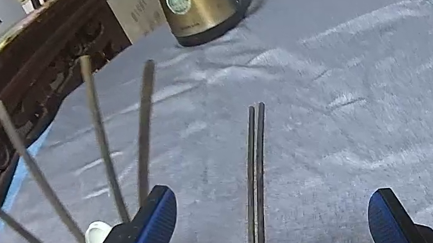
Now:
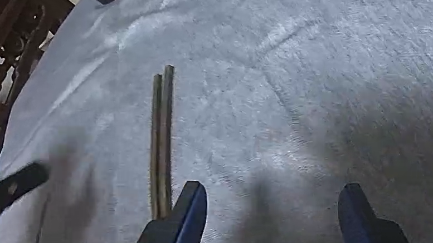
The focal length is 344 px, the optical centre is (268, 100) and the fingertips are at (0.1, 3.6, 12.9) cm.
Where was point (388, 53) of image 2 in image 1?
[401, 120]
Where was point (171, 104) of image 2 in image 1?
[263, 124]
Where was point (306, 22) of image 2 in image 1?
[359, 97]
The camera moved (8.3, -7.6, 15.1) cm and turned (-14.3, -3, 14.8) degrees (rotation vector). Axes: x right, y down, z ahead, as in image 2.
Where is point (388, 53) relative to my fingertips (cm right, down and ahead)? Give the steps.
Same point in image 1: (401, 120)
Lens distortion: small
With the camera's turn undone = (401, 120) rotated by (14.3, 3, -14.8) degrees = (416, -6)
Disparity in y = -6 - 53 = -59 px
Pixels from centre = -6 - 100 = -106 px
Depth = (focal length * move down - pixels from centre * move ahead) / disparity = (344 * (-7.6) - (-106) * 15.1) / (-59) = (-2614.4 - (-1600.6)) / (-59) = -1013.8 / (-59) = 17.2 cm
Right of the camera ~ 6.2 cm
Down from the camera ~ -2.5 cm
Offset = (right, down, depth) - fingertips = (6.2, -2.5, 17.2) - (0.1, 3.6, 12.9) = (6.1, -6.1, 4.3) cm
Is that point where the fingertips would close? no
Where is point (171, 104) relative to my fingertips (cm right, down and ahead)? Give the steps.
Same point in image 1: (263, 124)
Lens distortion: small
With the camera's turn undone = (263, 124) rotated by (14.3, 3, -14.8) degrees = (276, 37)
Disparity in x = 276 - 171 = 105 px
Pixels from centre = 276 - 268 = 8 px
Depth = (focal length * move right - pixels from centre * move ahead) / disparity = (344 * 8.3 - 8 * 15.1) / 105 = (2855.2 - 120.8) / 105 = 2734.4 / 105 = 26.0 cm
Right of the camera ~ -7.6 cm
Down from the camera ~ 0.3 cm
Offset = (right, down, depth) - fingertips = (-7.6, 0.3, 26.0) - (0.1, 3.6, 12.9) = (-7.7, -3.3, 13.1) cm
Is that point where the fingertips would close? no
